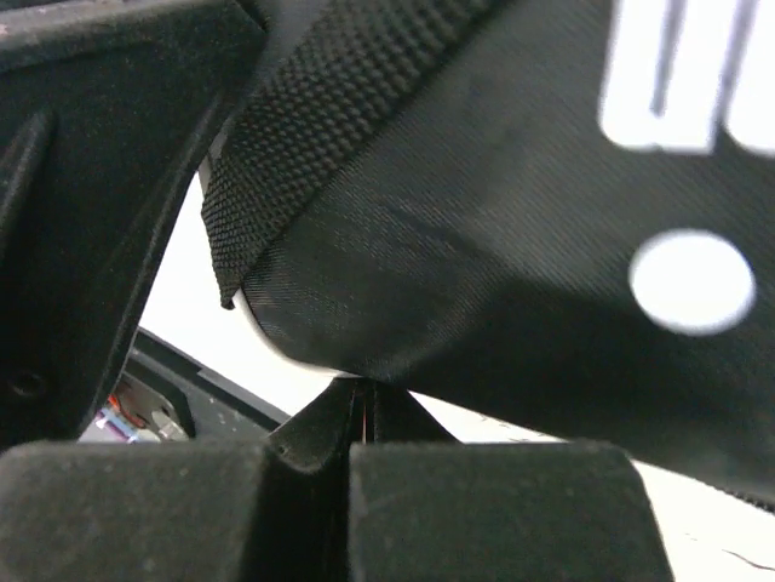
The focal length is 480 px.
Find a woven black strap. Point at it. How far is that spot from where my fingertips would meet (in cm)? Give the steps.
Where the fingertips would meet: at (371, 356), depth ≈ 14.9 cm
Woven black strap: at (369, 51), depth ≈ 7.7 cm
Forward = object depth − fingertip depth = 7.7 − 14.9 = -7.2 cm
Right of the fingertips ≈ 0.3 cm
Down from the fingertips ≈ -5.9 cm
Straight-line distance = √(forward² + right² + down²) = √((-7.2)² + 0.3² + (-5.9)²) = 9.3 cm
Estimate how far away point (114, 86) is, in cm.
6.7
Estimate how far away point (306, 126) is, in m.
0.088
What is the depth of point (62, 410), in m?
0.087
